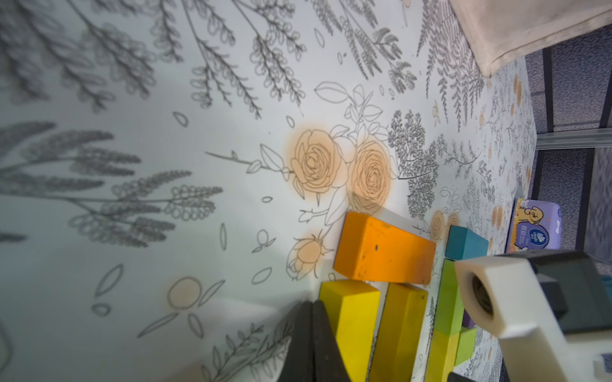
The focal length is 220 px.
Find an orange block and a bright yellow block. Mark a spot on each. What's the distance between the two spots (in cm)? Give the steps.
Orange block: pixel (384, 251), depth ≈ 11.0 cm
Bright yellow block: pixel (351, 323), depth ≈ 9.6 cm
Difference across the image ≈ 3.3 cm
Depth difference = 11.0 - 9.6 = 1.4 cm
Distance = √(difference across the image² + depth difference²) = √(3.3² + 1.4²) = 3.6 cm
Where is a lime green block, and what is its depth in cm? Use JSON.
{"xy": [448, 301], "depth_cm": 19.5}
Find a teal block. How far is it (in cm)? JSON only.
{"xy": [465, 242], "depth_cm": 19.5}
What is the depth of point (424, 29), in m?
0.145
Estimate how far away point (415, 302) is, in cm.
14.0
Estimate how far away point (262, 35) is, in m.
0.074
